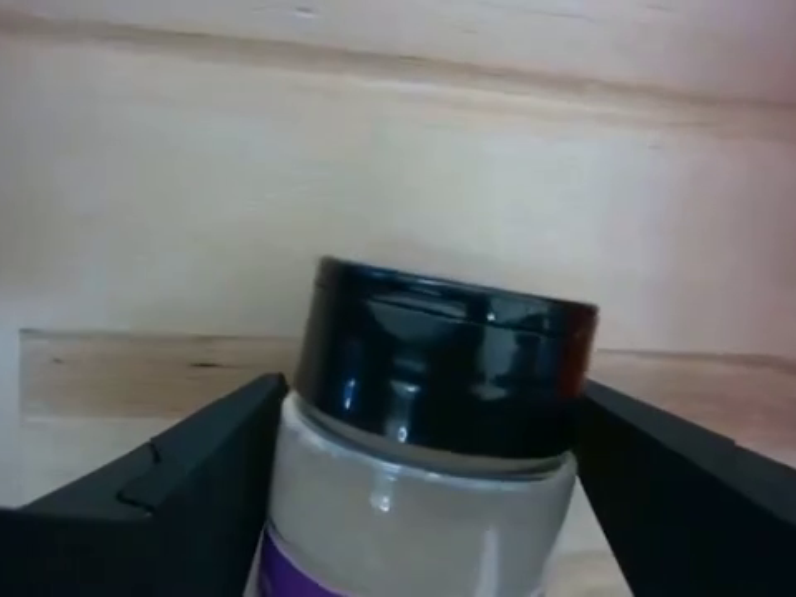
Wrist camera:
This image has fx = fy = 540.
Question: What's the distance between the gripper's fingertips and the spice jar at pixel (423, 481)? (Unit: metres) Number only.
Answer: 0.033

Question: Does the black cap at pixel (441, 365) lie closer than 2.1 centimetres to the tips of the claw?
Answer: no

